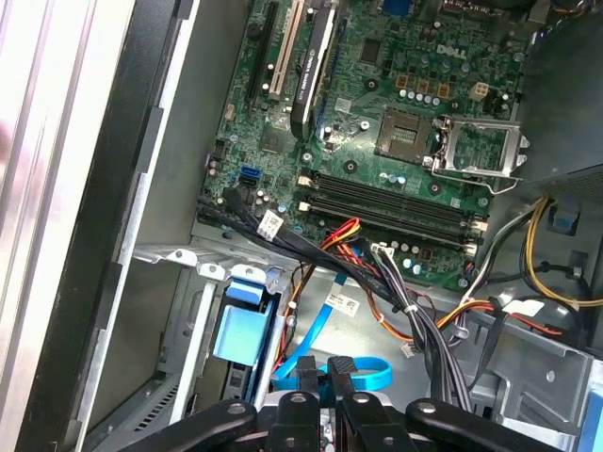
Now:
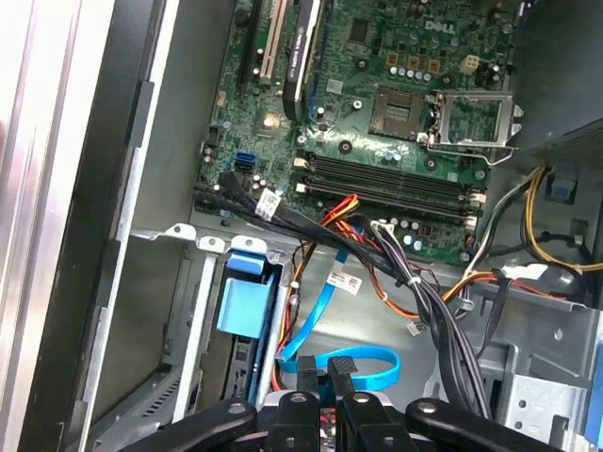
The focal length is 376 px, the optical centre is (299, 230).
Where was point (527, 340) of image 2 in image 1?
[519, 376]
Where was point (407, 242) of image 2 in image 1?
[406, 265]
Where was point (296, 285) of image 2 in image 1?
[294, 305]
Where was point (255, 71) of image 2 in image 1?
[265, 86]
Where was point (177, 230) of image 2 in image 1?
[179, 255]
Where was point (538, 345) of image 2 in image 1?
[530, 383]
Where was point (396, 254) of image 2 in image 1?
[394, 281]
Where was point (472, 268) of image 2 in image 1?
[469, 295]
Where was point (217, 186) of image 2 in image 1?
[220, 200]
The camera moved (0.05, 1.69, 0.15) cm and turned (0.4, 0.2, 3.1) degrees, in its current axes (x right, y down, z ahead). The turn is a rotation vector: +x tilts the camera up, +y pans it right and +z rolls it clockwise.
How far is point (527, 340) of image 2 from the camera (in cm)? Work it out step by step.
Match in image 1: (519, 376)
Lens distortion: small
With the camera's turn undone = (519, 376) rotated by (-0.4, -0.2, -3.1) degrees = (525, 367)
Disparity in y = 367 - 340 = 27 px
Pixels from centre = 367 - 230 = 137 px
Depth = (focal length × move down - pixels from centre × move ahead) / disparity = (376 × 1.69 - 137 × 0.15) / 27 = (635.44 - 20.55) / 27 = 614.89 / 27 = 22.8 cm
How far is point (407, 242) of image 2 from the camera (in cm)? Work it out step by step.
Match in image 1: (406, 265)
Lens distortion: small
With the camera's turn undone = (406, 265) rotated by (-0.4, -0.2, -3.1) degrees = (406, 262)
Disparity in y = 262 - 242 = 20 px
Pixels from centre = 262 - 230 = 32 px
Depth = (focal length × move down - pixels from centre × move ahead) / disparity = (376 × 1.69 - 32 × 0.15) / 20 = (635.44 - 4.8) / 20 = 630.64 / 20 = 31.5 cm
